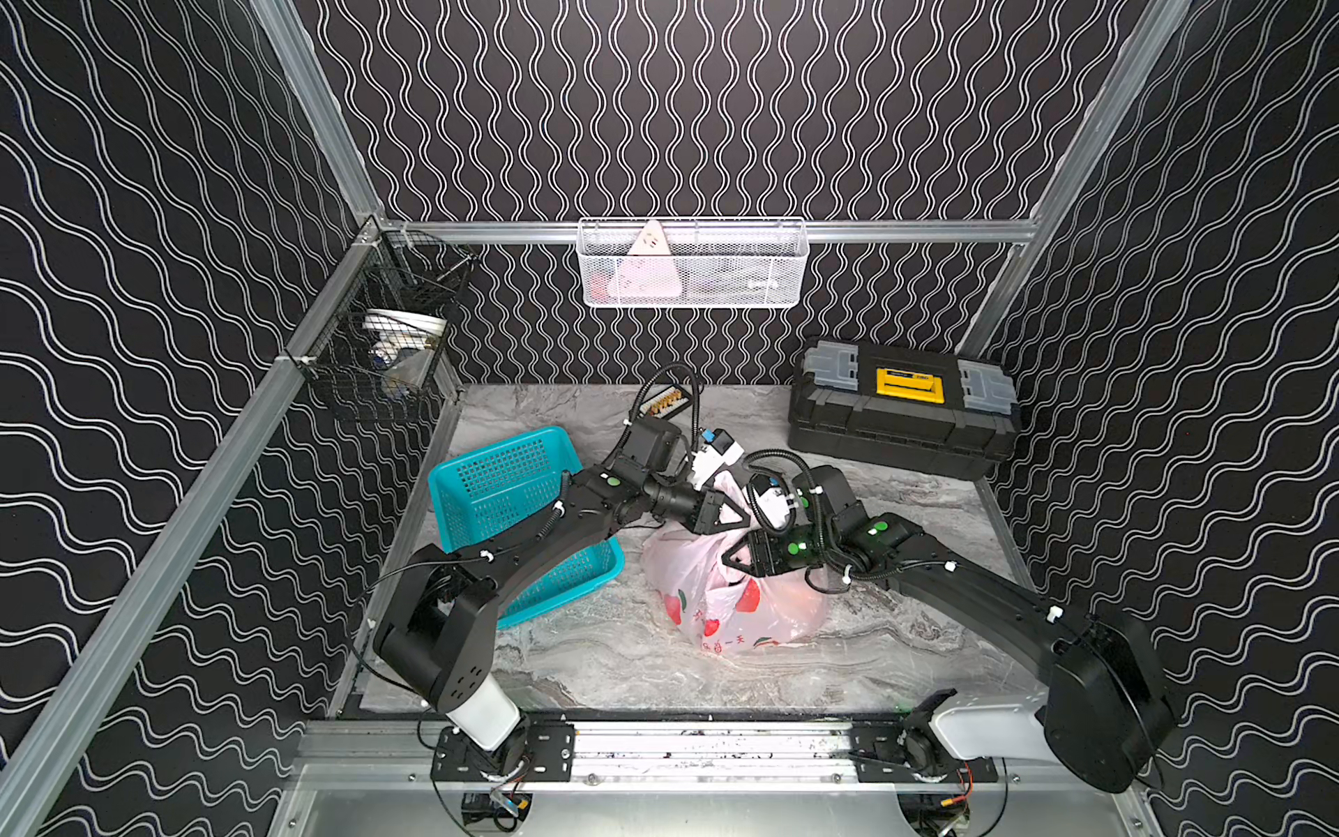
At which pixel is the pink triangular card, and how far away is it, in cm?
(632, 277), 88.9 cm
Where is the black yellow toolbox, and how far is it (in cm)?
(968, 406), 95.2 cm
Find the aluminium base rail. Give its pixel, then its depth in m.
(648, 755), 0.769 m
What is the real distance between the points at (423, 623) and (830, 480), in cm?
47.6
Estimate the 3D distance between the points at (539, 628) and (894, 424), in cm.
73.4
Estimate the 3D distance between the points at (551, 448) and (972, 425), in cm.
78.9
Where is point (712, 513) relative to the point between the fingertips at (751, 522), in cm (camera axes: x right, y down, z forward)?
-6.0, -1.8, -3.9
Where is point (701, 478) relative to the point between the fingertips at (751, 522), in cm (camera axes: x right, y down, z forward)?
-7.6, -6.6, -3.9
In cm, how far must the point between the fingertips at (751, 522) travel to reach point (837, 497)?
14.9
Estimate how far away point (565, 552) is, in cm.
56.4
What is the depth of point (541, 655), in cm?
85.5
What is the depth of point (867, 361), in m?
1.036
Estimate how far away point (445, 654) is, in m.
0.447
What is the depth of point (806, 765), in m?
0.752
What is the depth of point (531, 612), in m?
0.785
